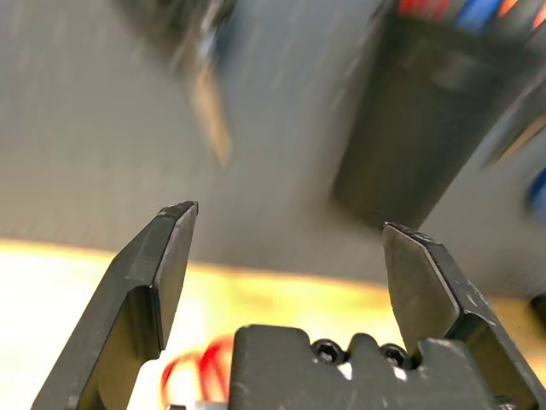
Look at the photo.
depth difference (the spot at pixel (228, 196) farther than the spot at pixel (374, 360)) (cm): 25.5
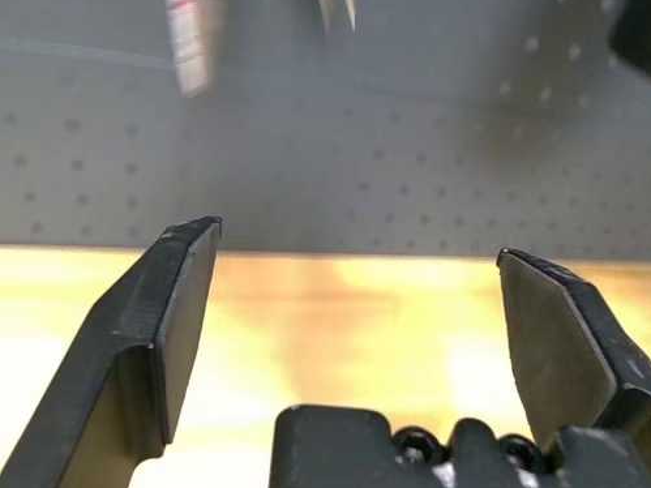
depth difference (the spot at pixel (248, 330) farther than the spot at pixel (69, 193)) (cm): 4.7
